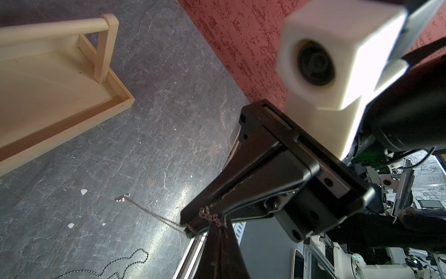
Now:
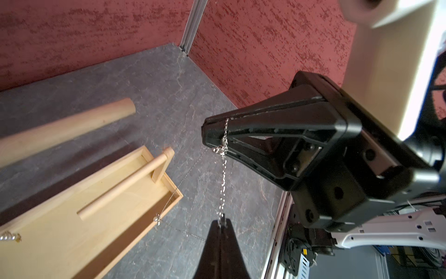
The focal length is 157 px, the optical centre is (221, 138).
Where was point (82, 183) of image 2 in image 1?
out of view
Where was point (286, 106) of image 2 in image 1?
moved
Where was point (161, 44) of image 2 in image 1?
out of view
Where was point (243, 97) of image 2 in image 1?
[211, 26]
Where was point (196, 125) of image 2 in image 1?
[154, 38]
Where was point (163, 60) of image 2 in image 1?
out of view
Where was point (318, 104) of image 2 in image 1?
moved
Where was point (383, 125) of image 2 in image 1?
moved
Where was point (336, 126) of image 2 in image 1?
moved
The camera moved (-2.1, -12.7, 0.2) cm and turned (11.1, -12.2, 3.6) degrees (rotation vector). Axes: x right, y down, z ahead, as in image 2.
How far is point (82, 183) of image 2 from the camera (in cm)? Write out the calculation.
Match in image 1: out of view, so can't triangulate
Estimated depth ≈ 29.2 cm
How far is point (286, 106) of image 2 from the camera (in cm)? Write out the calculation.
Match in image 1: it moved, so can't triangulate
Estimated depth ≈ 10.4 cm
